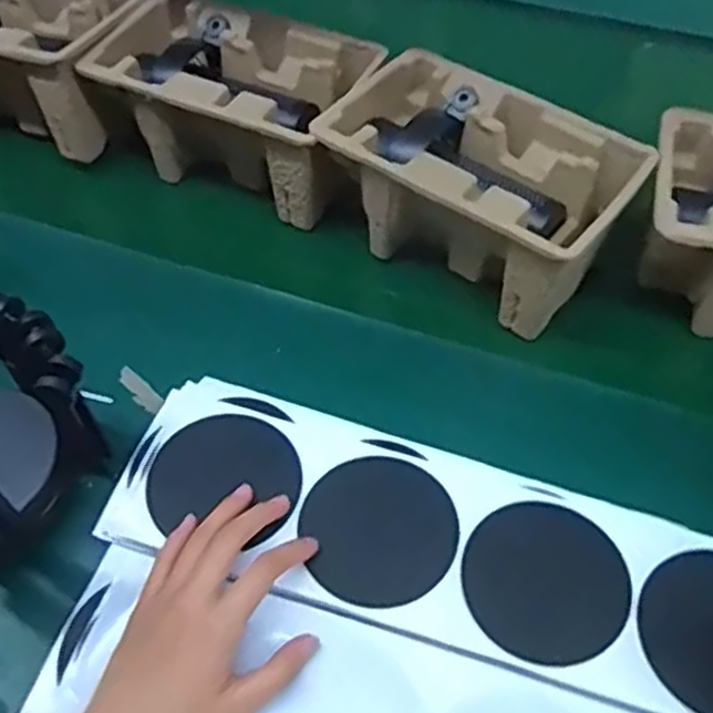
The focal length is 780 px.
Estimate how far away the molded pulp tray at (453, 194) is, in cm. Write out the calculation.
Opposite edges: (321, 113), (593, 262)
Actual span ≈ 24.8 cm
Apparent span = sqrt((593 - 321)^2 + (262 - 113)^2) = 310 px
Depth = focal length * actual span / apparent span = 780 * 24.8 / 310 = 62.4 cm
